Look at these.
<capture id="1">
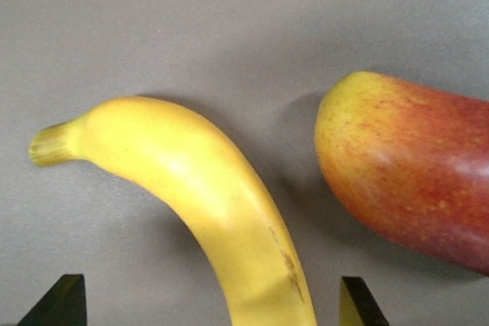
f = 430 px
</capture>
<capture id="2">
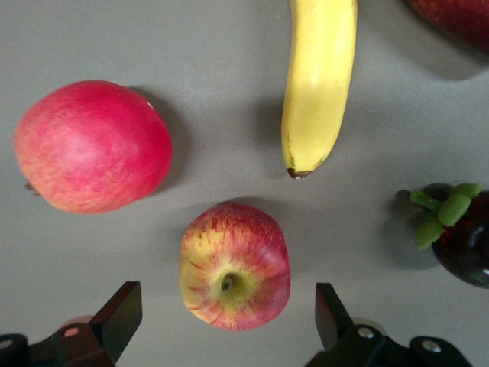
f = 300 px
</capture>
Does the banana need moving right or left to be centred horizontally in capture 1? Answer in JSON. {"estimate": "right"}
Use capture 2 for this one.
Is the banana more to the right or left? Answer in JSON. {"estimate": "right"}
